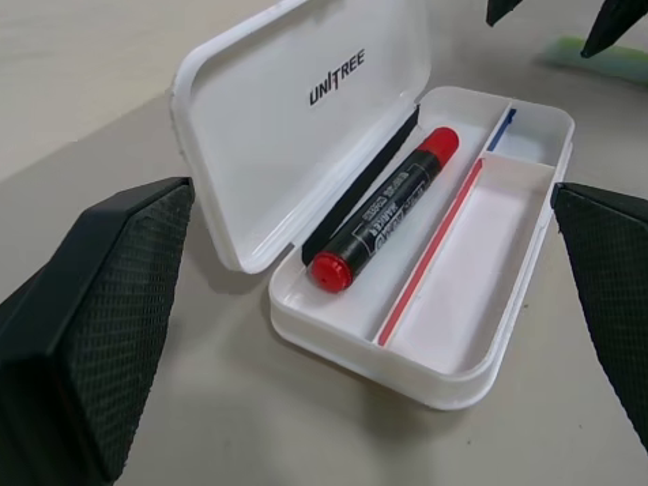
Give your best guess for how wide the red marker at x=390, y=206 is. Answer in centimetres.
Best guess: 1.6 cm.
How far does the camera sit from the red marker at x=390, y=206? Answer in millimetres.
The camera is 231 mm from the red marker at x=390, y=206.
